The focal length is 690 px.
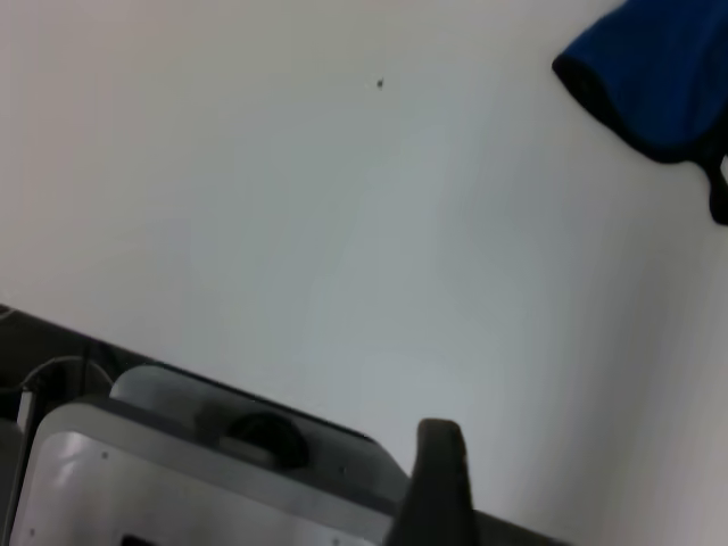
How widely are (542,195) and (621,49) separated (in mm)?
98

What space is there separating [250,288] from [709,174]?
30.9cm

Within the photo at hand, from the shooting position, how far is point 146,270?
1.667 ft

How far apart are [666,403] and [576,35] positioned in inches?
9.58

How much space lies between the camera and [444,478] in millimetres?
101

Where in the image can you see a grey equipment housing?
(171, 479)

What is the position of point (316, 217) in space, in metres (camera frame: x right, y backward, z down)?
(-0.028, -0.479, -0.042)

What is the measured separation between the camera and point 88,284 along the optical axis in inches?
20.37

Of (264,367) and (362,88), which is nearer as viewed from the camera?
(362,88)

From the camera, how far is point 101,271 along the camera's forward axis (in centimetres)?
51.4

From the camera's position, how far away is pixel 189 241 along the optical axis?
499 mm

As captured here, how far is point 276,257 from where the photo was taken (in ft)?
1.604

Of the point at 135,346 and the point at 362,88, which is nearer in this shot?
the point at 362,88

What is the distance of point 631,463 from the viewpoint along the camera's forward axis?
1.538 ft

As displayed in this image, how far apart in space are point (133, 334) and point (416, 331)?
0.211 meters

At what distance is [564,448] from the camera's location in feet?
1.559

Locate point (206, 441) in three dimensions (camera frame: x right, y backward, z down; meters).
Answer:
(-0.107, -0.489, 0.115)
